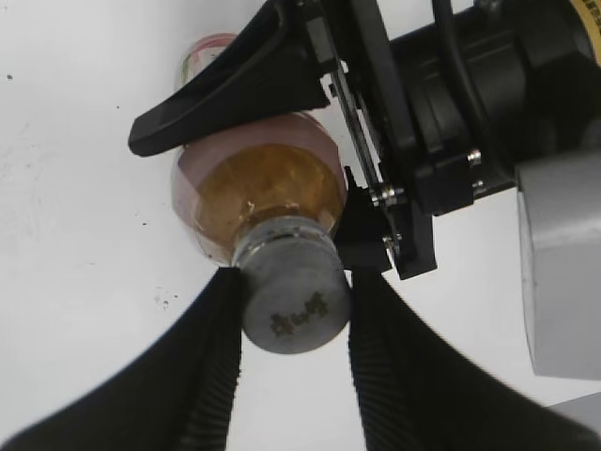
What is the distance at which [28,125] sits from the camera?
0.287 m

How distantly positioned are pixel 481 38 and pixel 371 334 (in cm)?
9.6

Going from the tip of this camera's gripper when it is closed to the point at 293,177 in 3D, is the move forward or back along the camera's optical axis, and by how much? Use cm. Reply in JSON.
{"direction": "forward", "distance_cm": 2.1}

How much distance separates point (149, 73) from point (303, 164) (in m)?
0.187

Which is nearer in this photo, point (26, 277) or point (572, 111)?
point (572, 111)

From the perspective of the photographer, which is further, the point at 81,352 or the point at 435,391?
the point at 81,352

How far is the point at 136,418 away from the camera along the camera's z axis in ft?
0.203

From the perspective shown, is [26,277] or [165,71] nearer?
[165,71]

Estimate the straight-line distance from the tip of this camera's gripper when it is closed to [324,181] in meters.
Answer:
0.045

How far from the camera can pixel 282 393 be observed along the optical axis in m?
0.447

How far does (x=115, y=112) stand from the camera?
0.295m

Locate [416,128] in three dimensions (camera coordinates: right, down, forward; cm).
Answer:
(3.4, -2.4, 14.0)

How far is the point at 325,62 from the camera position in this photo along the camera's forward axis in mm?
147

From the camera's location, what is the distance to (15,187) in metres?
0.302

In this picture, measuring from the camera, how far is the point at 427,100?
5.47 inches

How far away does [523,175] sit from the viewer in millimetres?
101

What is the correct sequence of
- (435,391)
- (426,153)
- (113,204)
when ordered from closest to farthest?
1. (435,391)
2. (426,153)
3. (113,204)

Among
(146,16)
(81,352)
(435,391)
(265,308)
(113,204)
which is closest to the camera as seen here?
(435,391)

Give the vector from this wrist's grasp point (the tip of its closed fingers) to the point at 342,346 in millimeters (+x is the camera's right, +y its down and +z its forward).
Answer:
(38, 105, 315)

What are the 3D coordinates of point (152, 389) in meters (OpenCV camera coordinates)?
(-0.023, 0.027, 0.070)

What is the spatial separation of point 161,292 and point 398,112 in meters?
0.282

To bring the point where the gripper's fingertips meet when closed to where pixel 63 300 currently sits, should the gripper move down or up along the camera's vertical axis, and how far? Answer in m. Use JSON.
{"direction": "down", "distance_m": 0.044}

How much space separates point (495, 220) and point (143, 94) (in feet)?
0.990

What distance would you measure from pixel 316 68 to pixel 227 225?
0.056 meters

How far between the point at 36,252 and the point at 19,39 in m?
0.143

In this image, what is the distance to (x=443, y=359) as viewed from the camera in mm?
77

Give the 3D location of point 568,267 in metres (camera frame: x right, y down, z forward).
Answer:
(0.056, 0.013, 0.099)
